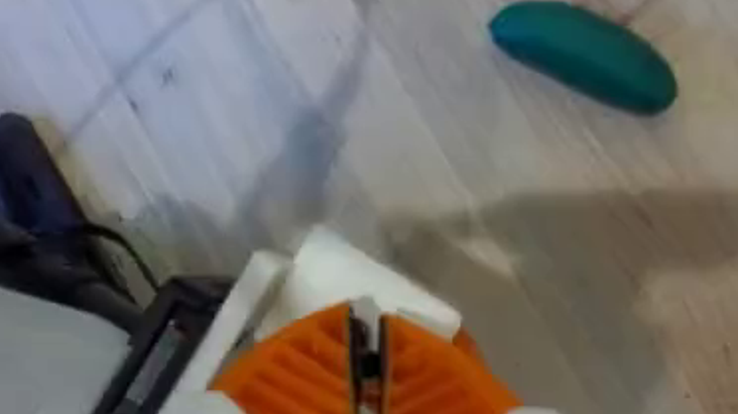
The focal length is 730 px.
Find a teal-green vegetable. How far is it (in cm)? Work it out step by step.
Location: (572, 44)
Edges: (503, 10), (675, 96)
Size in the image = √((675 − 503)² + (96 − 10)²) = 192 px
Physical size ≈ 8.8 cm
Distance from the camera = focal length × physical size / size in the image = 730 × 8.8 / 192 = 33.5 cm
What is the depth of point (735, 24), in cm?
34.1
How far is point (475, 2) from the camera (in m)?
0.36
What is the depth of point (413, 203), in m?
0.38
